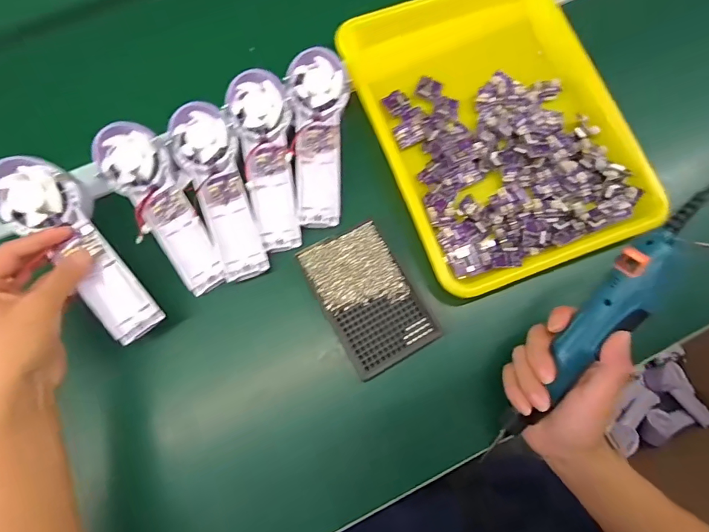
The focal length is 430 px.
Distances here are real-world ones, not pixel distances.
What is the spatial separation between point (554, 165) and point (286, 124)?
28.3cm

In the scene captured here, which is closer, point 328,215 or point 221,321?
point 328,215

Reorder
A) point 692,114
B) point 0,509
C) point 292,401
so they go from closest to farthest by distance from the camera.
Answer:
1. point 0,509
2. point 292,401
3. point 692,114

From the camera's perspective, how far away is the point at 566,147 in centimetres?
44.8

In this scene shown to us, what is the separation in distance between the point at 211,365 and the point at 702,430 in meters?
1.162

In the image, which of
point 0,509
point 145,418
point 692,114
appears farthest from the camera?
point 692,114

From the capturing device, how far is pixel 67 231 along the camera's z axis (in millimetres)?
369

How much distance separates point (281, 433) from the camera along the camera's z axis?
50.8cm

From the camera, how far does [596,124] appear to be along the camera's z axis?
46.9 cm

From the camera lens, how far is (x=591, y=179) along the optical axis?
17.53 inches

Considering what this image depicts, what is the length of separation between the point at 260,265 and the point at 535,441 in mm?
298

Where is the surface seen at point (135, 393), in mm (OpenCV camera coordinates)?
(-227, 132, 443)

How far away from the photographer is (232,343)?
49.7 centimetres

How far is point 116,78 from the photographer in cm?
88.1

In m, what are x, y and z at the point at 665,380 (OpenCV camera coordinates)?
(0.746, 0.274, 1.025)

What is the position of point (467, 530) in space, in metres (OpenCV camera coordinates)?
(0.125, 0.294, 0.476)

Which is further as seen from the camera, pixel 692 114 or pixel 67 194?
pixel 692 114

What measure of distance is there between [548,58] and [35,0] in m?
0.878

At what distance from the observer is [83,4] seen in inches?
32.58

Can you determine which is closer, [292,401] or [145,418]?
[145,418]

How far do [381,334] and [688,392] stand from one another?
1.001 metres

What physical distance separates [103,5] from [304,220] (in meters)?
0.757

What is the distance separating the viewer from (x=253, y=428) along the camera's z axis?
1.627 ft
